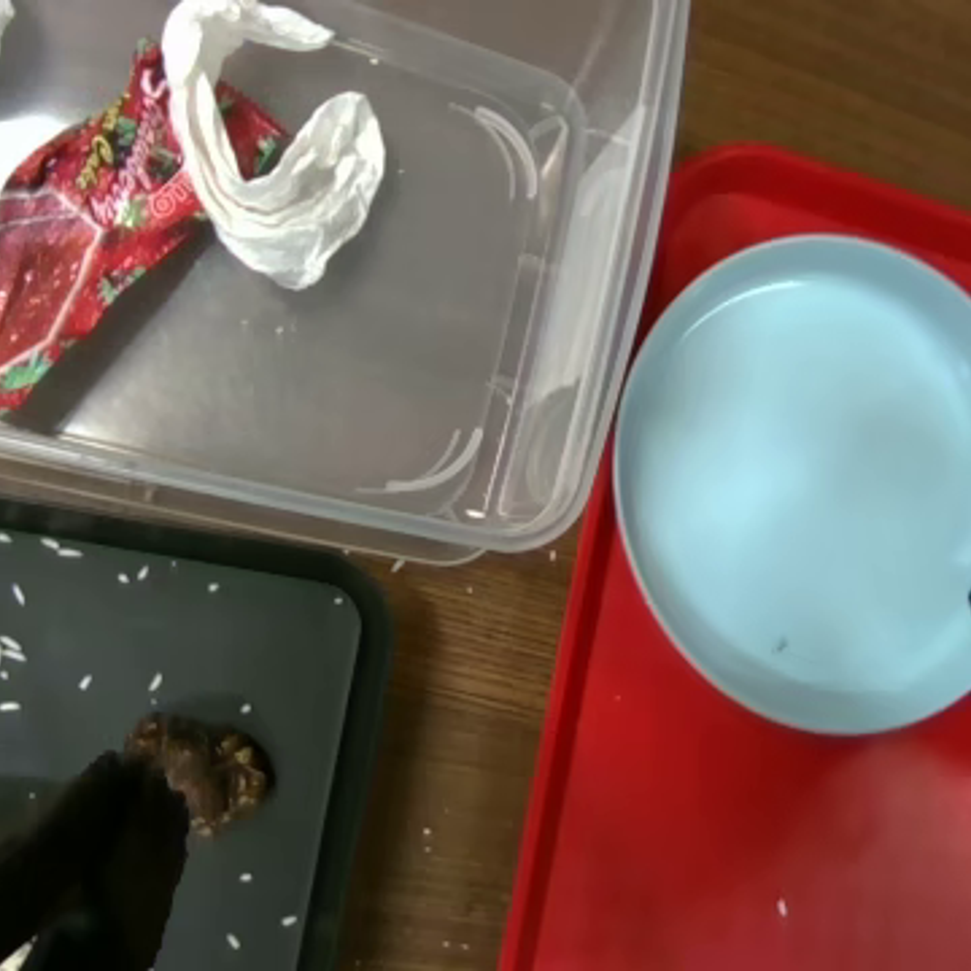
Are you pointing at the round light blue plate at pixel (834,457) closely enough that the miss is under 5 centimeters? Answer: No.
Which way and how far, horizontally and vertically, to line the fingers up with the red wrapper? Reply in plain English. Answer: 15.7 centimeters left and 3.0 centimeters up should do it.
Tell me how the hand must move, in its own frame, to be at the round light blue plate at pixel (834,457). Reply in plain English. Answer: In the gripper's own frame, the offset from the fingertips to the round light blue plate at pixel (834,457) is 9.2 centimeters right, 6.8 centimeters down and 24.4 centimeters forward.
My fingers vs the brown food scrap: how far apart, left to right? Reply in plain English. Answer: 11.8 centimeters left to line up with the brown food scrap.
